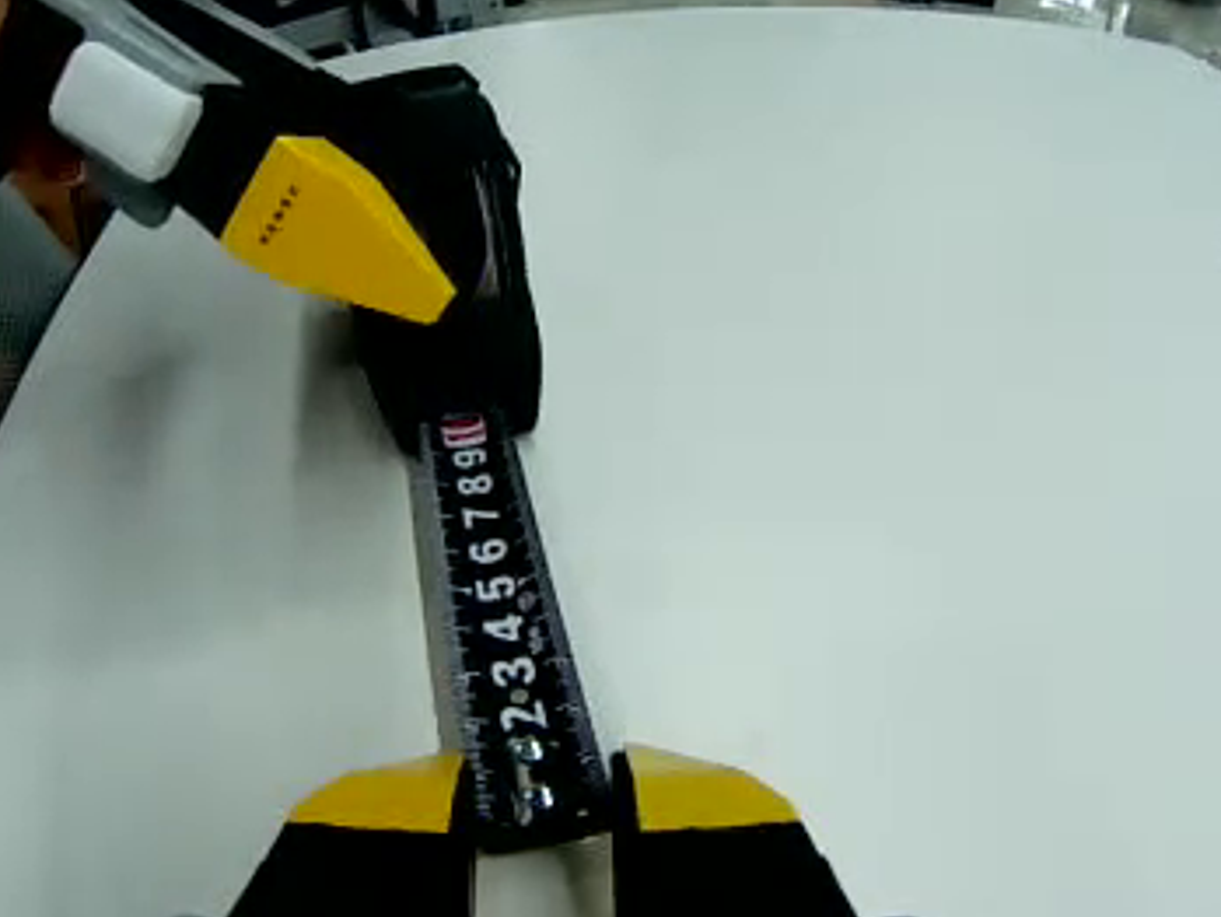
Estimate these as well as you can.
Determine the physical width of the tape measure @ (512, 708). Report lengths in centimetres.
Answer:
2.4 cm
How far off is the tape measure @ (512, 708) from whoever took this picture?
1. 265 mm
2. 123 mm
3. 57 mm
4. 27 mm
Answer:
2
